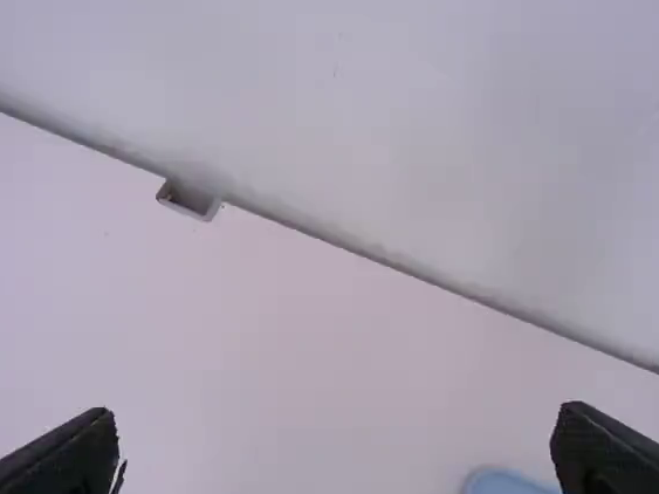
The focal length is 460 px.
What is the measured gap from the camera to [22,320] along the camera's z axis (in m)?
0.409

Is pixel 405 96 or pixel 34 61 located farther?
pixel 34 61

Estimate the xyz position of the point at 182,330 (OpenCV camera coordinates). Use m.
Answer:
(-0.139, 0.079, 0.431)

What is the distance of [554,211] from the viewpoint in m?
0.394

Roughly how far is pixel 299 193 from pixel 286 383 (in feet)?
0.640

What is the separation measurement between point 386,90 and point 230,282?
23.9 centimetres

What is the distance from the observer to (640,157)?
1.075 ft

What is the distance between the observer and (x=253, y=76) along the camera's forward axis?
0.385 meters

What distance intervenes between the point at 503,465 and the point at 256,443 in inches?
9.24

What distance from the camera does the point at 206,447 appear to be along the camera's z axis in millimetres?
387

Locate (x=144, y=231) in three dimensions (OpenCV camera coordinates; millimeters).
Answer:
(-190, -16, 474)

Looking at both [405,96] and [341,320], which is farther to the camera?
[341,320]

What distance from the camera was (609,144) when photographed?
1.074 ft

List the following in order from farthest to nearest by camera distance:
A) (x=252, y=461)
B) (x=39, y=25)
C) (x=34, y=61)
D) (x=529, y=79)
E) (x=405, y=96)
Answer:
(x=34, y=61) → (x=39, y=25) → (x=252, y=461) → (x=405, y=96) → (x=529, y=79)

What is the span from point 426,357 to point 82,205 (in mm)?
387

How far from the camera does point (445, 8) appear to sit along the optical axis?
0.290m

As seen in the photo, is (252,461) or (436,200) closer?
(252,461)

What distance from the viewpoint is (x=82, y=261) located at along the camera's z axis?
0.445m

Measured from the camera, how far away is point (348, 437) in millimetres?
413

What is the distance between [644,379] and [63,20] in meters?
0.685

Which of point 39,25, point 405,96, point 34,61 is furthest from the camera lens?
point 34,61

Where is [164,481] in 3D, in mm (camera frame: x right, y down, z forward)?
(-136, 193, 369)

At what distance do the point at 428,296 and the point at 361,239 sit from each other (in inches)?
3.86
